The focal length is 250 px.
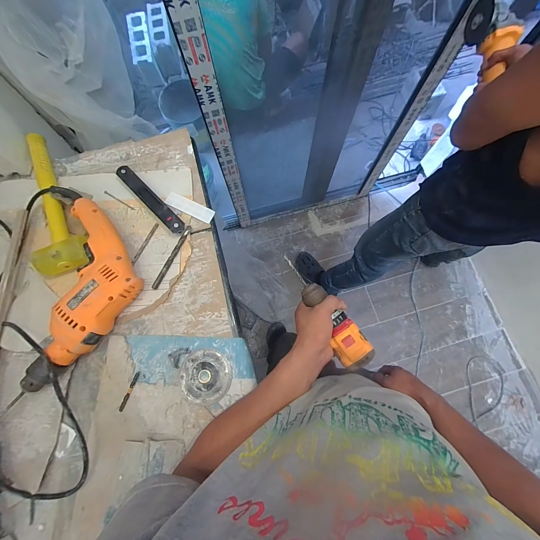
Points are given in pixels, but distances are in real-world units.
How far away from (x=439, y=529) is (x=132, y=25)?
226.9 centimetres

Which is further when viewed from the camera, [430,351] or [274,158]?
[274,158]

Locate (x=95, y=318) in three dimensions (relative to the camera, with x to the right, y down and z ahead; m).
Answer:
(-0.267, 0.075, 0.386)

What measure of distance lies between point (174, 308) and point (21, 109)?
543 mm

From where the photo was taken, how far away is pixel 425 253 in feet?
2.457

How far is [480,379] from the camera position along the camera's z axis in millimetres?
1218

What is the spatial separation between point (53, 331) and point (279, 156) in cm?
189.2

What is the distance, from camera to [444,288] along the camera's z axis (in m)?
1.336

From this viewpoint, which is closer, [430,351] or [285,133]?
[430,351]

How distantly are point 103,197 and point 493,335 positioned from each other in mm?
1698

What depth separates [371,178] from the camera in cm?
129.8

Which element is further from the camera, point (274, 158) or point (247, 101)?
point (274, 158)

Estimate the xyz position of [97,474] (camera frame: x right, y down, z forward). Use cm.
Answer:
(-25.8, 30.6, 37.7)

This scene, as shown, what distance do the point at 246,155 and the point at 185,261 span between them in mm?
1557

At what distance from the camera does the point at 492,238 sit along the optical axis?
56.8 centimetres

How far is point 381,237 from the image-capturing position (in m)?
0.841

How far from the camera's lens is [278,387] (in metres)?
0.363

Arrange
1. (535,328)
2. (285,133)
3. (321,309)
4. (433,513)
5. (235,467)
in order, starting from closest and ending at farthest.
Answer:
(433,513), (235,467), (321,309), (535,328), (285,133)

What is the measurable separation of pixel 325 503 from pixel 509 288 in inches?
59.85

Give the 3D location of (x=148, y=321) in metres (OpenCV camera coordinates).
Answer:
(-0.212, 0.090, 0.439)

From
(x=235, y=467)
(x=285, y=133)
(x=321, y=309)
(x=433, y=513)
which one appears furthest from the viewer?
(x=285, y=133)

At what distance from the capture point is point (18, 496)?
1.216ft

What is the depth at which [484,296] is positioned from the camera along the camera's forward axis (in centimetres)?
130.9
